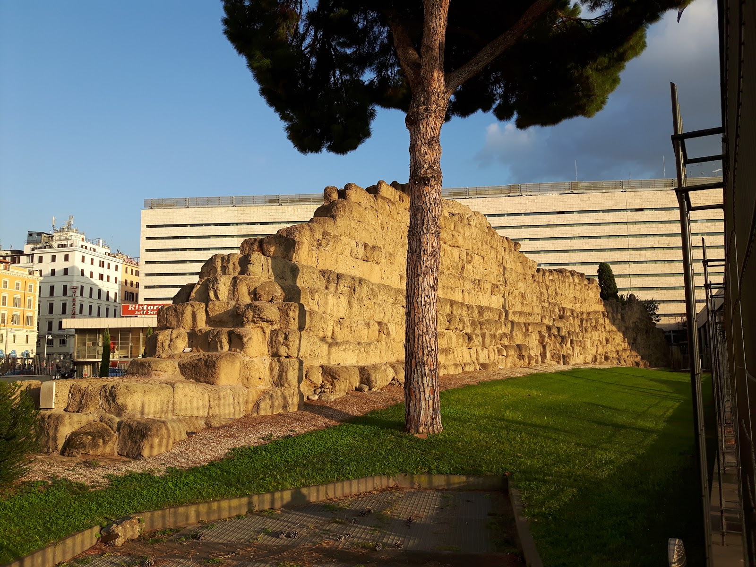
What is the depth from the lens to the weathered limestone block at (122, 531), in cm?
492.2
